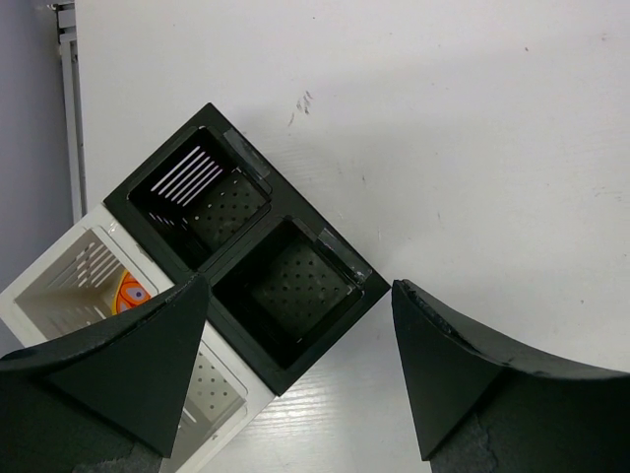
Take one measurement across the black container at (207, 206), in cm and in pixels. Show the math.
Real size: about 18.5 cm
Edge pixels: (153, 154), (334, 341)
Apparent size = sqrt((334 - 153)^2 + (341 - 154)^2) = 260 px
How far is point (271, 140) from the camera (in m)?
0.410
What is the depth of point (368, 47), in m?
0.416
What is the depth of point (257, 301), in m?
0.368
